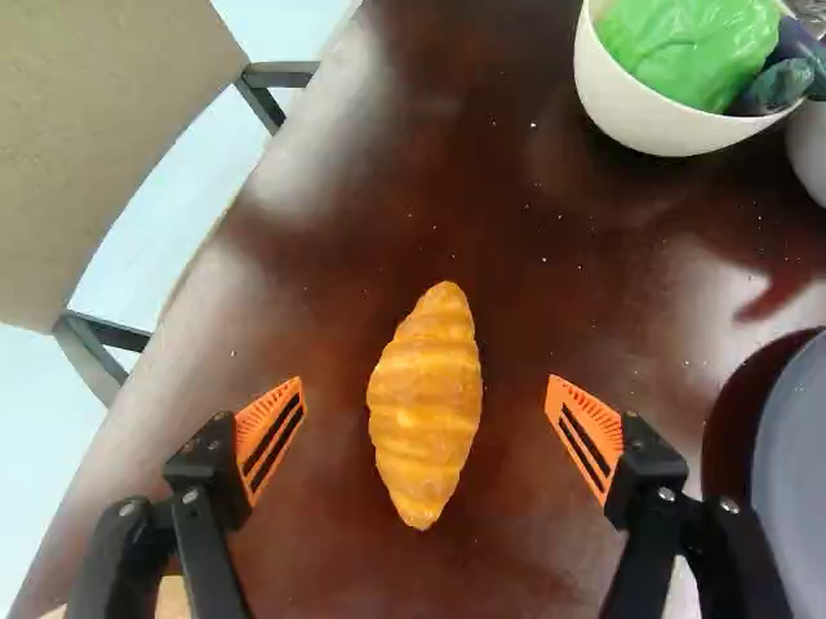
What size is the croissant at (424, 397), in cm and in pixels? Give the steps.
Physical span ≈ 12.6 cm
Opposite edges: (417, 303), (434, 521)
Span in pixels = √((434 − 417)² + (521 − 303)²) = 219 px
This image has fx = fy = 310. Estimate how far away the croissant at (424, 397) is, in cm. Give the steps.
Depth = focal length × physical span ÷ span in pixels = 310 × 12.6 ÷ 219 = 17.8 cm
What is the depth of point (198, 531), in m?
0.09
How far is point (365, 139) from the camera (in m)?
0.26
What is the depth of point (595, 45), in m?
0.20
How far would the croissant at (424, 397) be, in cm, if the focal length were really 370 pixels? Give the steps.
Depth = focal length × physical span ÷ span in pixels = 370 × 12.6 ÷ 219 = 21.3 cm
